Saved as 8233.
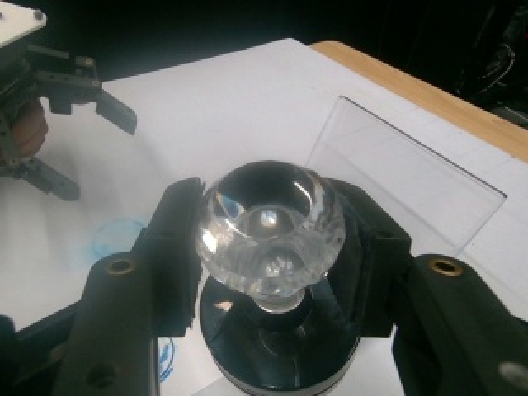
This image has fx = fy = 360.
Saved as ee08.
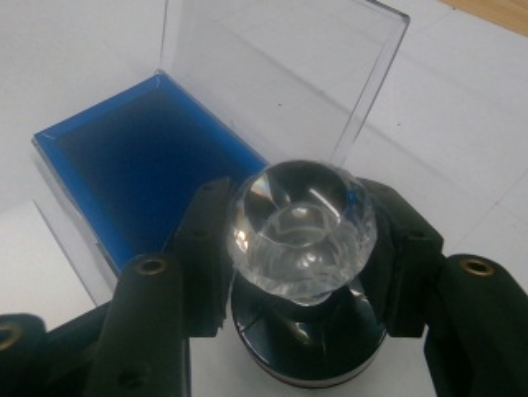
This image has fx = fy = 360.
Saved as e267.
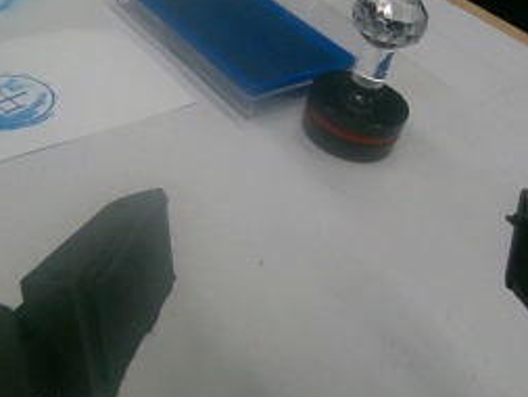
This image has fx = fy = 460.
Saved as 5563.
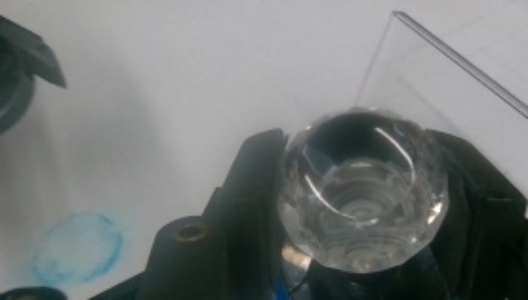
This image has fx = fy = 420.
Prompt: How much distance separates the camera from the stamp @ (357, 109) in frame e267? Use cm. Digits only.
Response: 21.9

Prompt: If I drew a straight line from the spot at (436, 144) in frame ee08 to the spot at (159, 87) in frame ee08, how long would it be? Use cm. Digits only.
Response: 16.8

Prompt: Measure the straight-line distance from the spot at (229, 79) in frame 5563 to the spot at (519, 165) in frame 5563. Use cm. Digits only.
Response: 20.9

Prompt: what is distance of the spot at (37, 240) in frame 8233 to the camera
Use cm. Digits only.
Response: 28.6

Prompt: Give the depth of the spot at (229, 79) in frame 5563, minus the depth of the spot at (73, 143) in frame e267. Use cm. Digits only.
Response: 11.6

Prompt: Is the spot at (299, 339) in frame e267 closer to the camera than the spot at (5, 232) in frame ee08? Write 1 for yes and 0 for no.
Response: 1

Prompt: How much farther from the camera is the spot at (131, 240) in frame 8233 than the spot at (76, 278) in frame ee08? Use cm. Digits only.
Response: 12.7

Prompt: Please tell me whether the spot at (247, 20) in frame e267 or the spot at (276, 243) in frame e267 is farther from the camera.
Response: spot at (247, 20) in frame e267

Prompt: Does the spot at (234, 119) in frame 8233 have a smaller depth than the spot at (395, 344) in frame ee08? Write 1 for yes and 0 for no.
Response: 0

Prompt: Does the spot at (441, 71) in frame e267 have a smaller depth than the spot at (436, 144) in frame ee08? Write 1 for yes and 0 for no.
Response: 0

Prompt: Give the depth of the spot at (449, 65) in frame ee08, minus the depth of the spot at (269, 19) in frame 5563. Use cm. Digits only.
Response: -10.9

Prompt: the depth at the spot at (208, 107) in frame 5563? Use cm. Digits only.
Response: 30.2

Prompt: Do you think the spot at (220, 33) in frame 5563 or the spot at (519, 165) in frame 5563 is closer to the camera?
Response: spot at (519, 165) in frame 5563

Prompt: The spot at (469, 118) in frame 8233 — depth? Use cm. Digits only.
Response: 48.8

